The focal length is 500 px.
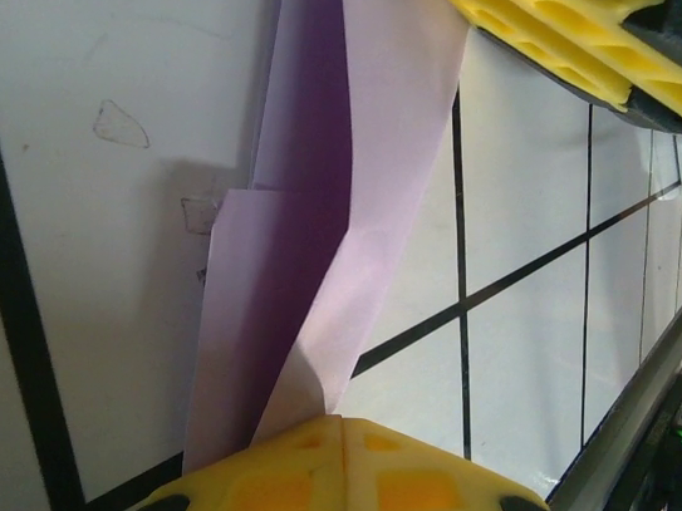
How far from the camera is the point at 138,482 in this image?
2.75 inches

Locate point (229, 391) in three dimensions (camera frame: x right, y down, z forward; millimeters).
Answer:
(-18, 21, 78)

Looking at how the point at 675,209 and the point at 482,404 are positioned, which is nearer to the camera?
the point at 482,404

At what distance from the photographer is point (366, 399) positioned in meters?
0.107

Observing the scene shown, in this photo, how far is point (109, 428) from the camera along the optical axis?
0.066 metres

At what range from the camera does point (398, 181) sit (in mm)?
102

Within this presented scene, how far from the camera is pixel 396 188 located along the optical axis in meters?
0.102

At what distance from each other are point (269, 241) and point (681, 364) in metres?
0.451

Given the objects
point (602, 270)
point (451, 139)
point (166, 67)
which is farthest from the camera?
point (602, 270)

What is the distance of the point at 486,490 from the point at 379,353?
0.046 metres

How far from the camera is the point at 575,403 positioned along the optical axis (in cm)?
21.5

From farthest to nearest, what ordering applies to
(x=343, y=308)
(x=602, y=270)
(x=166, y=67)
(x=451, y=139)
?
(x=602, y=270)
(x=451, y=139)
(x=343, y=308)
(x=166, y=67)

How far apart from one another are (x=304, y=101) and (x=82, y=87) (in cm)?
3.5

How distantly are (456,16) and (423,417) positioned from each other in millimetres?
94

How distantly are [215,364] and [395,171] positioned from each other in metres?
0.052

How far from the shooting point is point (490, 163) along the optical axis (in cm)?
13.8

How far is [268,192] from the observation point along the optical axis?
3.17 inches

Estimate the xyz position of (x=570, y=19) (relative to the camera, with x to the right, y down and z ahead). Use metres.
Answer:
(0.035, -0.036, 0.076)

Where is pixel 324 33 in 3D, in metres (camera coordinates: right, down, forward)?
(-0.003, -0.038, 0.085)

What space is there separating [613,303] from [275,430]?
0.706 feet

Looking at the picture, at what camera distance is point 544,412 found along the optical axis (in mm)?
187

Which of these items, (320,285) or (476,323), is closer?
(320,285)
